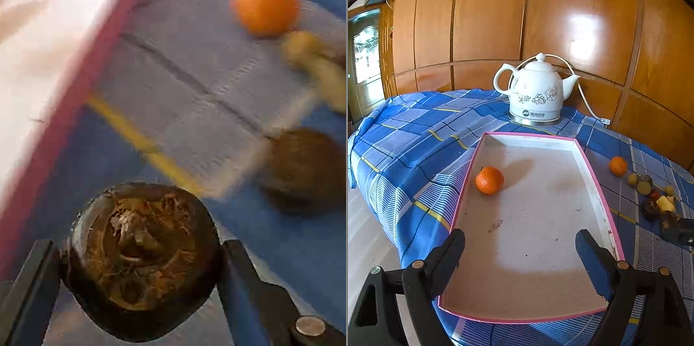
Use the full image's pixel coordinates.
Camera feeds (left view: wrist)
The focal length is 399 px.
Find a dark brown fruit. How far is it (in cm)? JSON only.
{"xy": [141, 266], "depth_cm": 10.6}
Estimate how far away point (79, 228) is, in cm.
11.4
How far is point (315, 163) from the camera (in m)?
0.16
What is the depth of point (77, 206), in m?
0.20
